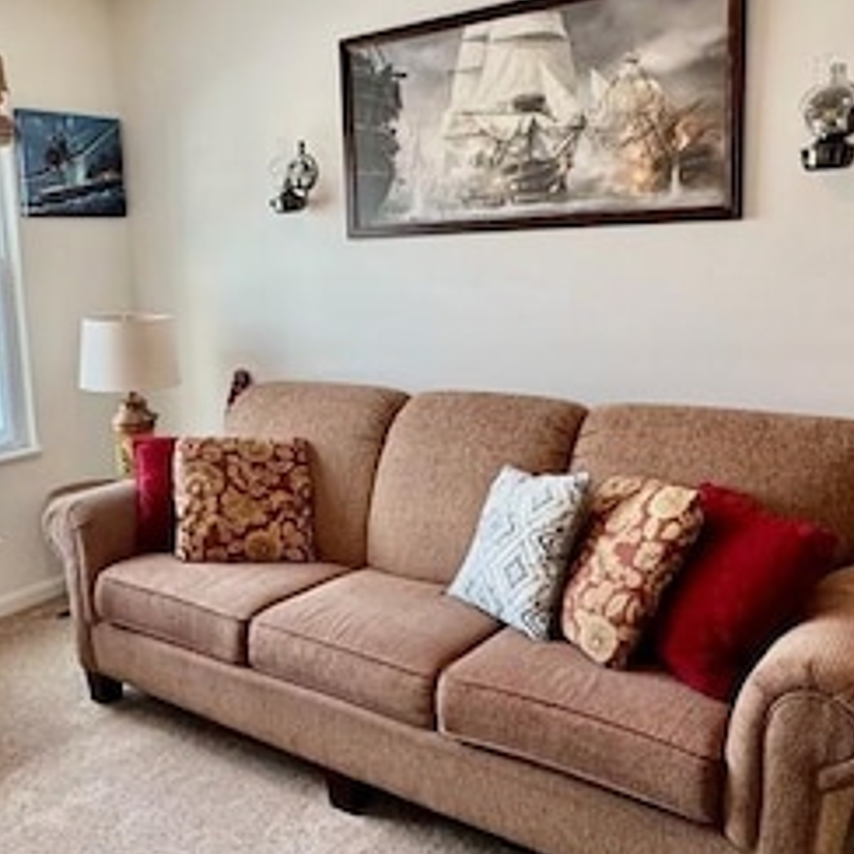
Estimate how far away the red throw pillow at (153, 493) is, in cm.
282.8
